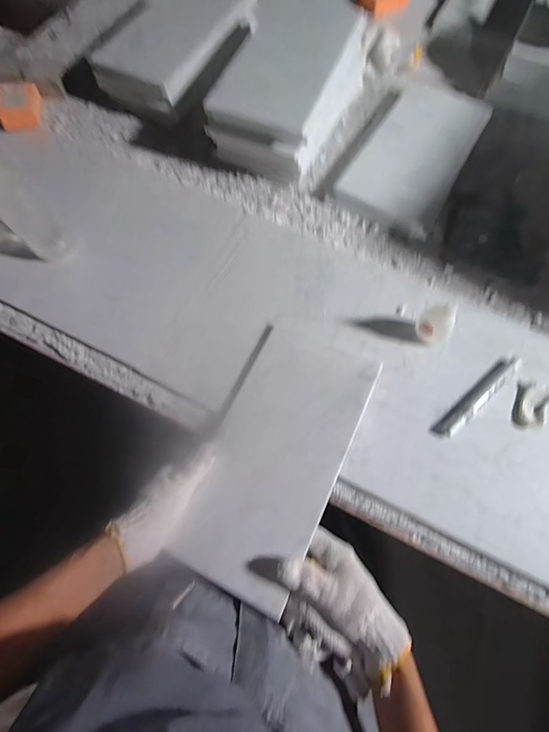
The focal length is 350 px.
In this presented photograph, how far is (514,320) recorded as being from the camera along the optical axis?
0.506 meters

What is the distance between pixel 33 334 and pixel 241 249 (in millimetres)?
327

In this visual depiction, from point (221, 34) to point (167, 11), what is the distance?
0.337 feet

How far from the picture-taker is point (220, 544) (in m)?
0.388

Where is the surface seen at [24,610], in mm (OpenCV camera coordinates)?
(-222, 217, 315)

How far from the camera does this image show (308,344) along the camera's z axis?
19.04 inches

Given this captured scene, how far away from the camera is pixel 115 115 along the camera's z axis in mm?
654

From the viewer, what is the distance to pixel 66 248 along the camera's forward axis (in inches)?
20.70

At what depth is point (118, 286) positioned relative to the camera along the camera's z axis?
524 millimetres

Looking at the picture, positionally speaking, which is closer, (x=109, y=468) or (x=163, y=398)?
(x=163, y=398)

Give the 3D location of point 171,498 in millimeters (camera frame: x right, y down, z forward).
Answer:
(-110, 142, 379)

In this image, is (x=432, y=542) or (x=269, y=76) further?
(x=269, y=76)

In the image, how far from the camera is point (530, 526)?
1.347 feet

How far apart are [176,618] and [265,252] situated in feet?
1.564

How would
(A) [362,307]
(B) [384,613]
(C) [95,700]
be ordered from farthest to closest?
(A) [362,307] > (B) [384,613] > (C) [95,700]

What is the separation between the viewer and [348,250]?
1.803ft

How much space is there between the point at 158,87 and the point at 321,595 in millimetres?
771

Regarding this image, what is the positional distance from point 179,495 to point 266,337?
22.3cm

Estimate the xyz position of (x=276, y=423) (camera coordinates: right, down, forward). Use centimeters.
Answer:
(0.3, 7.1, 43.9)

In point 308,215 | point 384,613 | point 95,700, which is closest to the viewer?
point 95,700

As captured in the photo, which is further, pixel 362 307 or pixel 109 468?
pixel 109 468

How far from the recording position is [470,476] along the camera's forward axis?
42.9 cm

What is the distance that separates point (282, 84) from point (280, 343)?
416 mm
